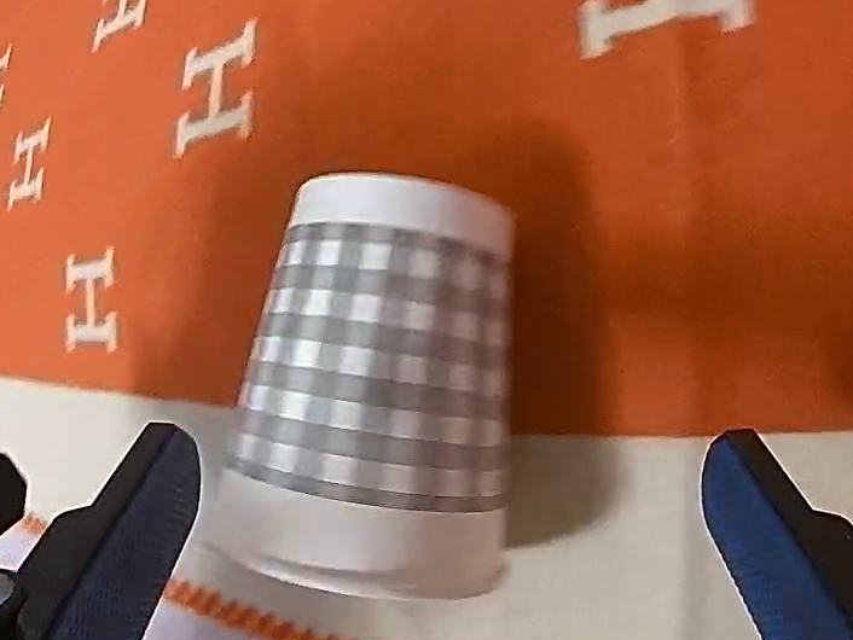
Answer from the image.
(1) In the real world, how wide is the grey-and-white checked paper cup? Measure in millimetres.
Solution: Probably around 58 mm.
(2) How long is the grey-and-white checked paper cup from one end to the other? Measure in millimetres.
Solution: It's about 87 mm long.
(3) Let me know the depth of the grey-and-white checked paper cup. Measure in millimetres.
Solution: Maybe 140 mm.
